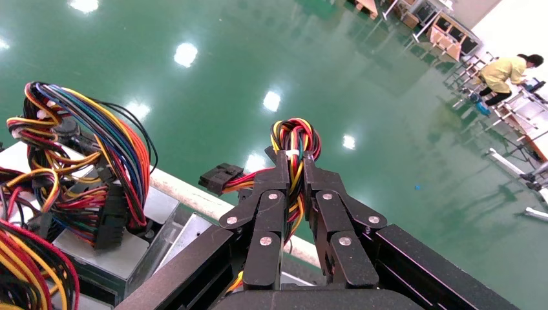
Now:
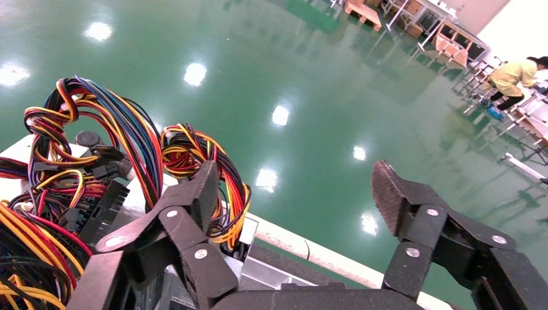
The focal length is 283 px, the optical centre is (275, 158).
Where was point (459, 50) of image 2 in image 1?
[452, 43]
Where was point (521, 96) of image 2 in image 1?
[509, 93]
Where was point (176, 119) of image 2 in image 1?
[164, 100]
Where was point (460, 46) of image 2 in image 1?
[454, 39]
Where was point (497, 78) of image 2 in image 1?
[487, 74]
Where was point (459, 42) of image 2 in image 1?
[453, 35]
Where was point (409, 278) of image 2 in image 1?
on the gripper
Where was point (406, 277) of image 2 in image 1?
on the gripper
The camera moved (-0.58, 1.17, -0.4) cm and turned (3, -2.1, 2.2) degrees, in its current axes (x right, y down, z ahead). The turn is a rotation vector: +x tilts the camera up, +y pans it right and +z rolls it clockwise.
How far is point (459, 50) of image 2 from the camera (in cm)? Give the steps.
Match in image 1: (452, 43)
Lens distortion: small
With the camera's turn undone = (452, 43) rotated by (-3, 2.1, -2.2) degrees = (459, 51)
Disparity in y = 51 - 50 = 1 px, too small to triangulate
Depth: about 526.5 cm
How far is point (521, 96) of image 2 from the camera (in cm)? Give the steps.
Match in image 1: (509, 93)
Lens distortion: small
With the camera's turn undone = (509, 93) rotated by (-3, 2.1, -2.2) degrees = (522, 97)
Disparity in x = 522 - 521 = 1 px, too small to triangulate
Depth: about 380.9 cm
